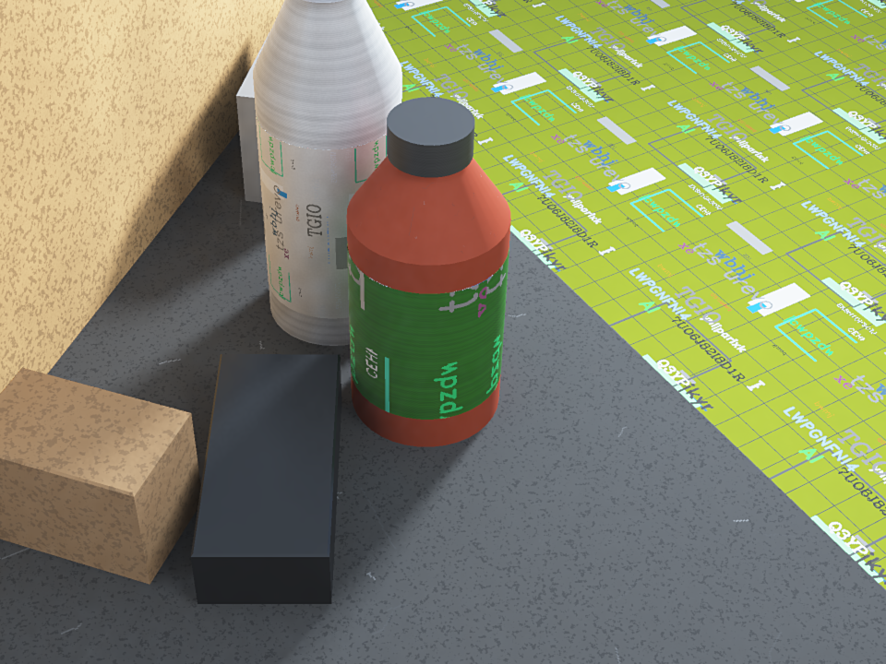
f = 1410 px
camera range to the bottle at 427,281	19.3 inches
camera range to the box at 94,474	18.3 inches
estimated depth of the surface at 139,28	22.8 inches
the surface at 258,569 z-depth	18.6 inches
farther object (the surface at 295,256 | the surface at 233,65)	the surface at 233,65
